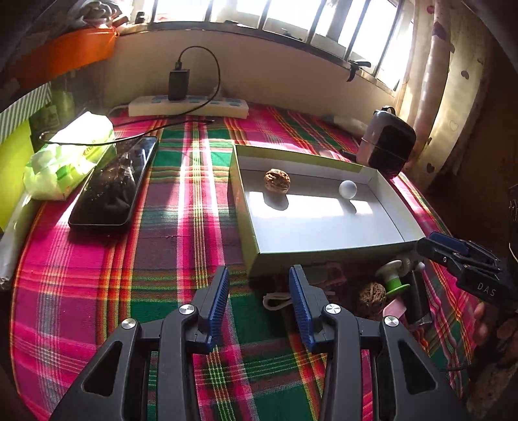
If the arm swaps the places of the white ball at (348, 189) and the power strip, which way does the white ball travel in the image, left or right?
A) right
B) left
B

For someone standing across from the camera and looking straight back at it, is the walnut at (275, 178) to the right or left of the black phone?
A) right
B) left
B

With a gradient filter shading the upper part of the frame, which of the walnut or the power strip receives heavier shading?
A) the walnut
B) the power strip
B

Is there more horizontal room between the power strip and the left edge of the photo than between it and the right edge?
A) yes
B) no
B

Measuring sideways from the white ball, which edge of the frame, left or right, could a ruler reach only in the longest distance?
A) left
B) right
A

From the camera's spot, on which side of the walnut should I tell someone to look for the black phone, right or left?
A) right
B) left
B

